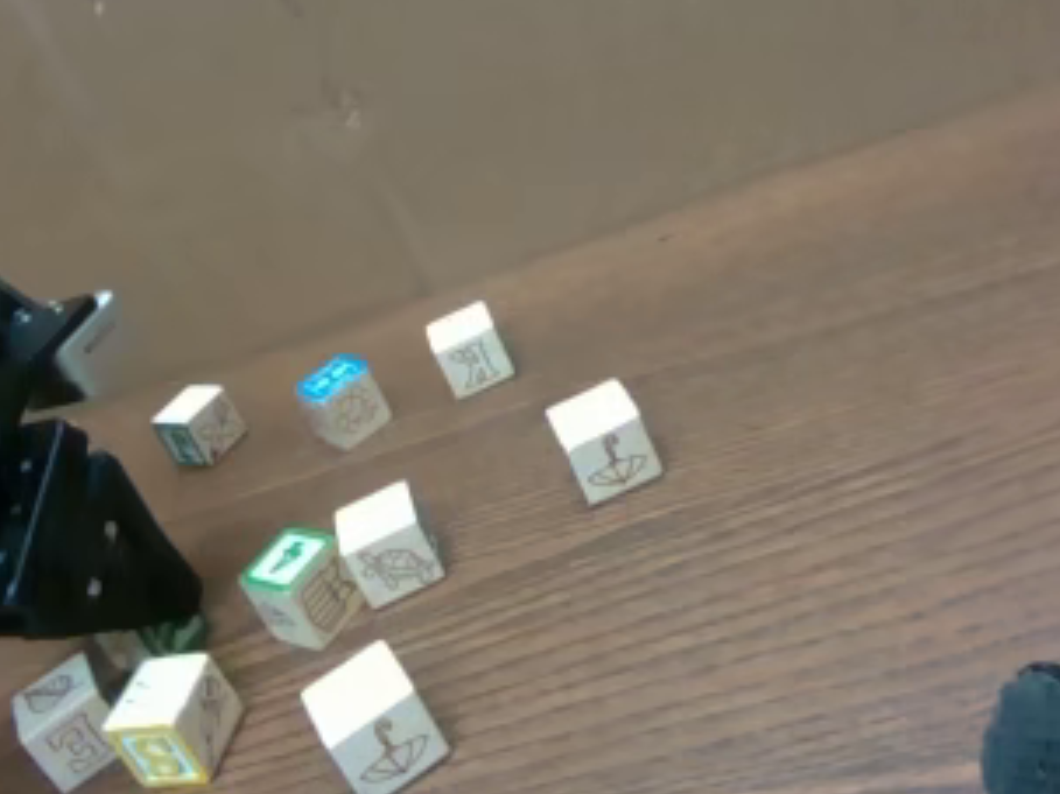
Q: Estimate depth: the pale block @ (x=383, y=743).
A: 13.1 inches
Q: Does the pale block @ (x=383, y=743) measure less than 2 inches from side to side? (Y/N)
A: Y
